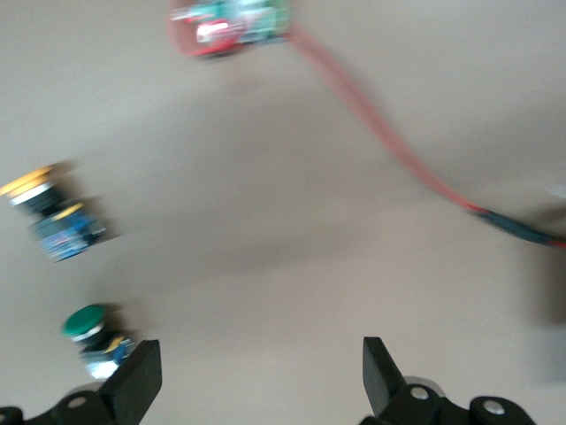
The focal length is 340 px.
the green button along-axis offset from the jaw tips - 7.3 in
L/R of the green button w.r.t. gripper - left
